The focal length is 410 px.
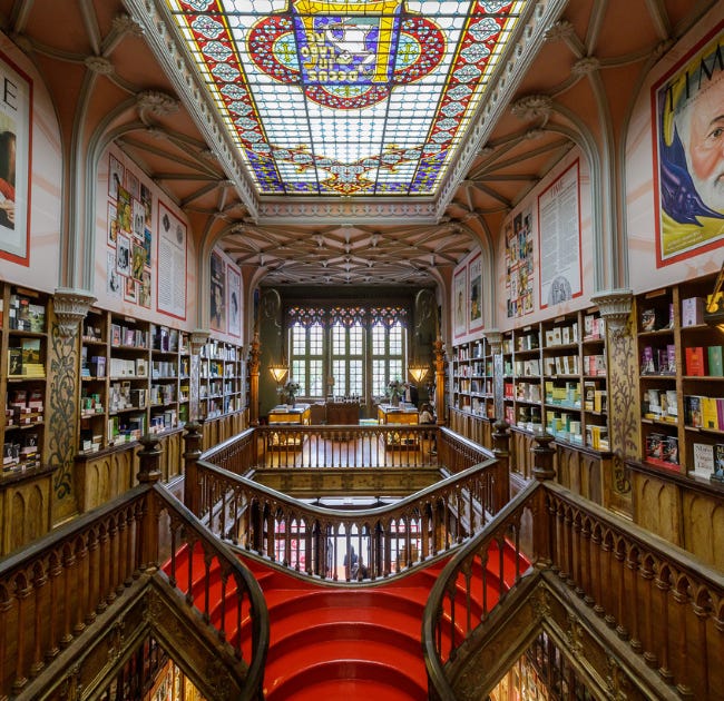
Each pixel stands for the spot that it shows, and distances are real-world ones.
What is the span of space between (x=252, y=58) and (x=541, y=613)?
20.2ft

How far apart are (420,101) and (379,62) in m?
0.94

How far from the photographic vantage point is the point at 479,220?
8.42 meters

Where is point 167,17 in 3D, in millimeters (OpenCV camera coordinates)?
(-1897, -3256, 4047)

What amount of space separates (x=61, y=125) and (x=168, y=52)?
1.43 metres

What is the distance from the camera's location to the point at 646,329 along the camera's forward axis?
14.2 ft

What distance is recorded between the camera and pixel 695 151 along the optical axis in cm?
360

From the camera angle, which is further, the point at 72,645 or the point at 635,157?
the point at 635,157

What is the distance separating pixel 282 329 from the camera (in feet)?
52.2

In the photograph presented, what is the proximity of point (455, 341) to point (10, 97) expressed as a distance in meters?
10.5

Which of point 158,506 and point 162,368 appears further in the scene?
point 162,368

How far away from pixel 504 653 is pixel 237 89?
6543mm

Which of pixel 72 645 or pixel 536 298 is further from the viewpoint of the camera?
pixel 536 298

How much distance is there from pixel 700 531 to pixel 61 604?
191 inches

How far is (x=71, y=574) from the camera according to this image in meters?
2.61

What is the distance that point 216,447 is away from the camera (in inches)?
228

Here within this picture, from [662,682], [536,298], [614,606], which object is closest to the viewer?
[662,682]

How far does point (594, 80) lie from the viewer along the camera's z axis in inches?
172

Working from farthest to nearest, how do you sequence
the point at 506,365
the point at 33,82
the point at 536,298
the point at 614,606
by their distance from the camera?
the point at 506,365, the point at 536,298, the point at 33,82, the point at 614,606

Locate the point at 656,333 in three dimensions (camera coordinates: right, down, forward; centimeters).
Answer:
(293, -17, 412)

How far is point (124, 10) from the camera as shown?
3.68 m

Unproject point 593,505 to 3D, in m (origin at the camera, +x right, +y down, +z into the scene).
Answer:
(1.58, 1.06, 2.84)

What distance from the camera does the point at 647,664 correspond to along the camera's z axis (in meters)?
2.27
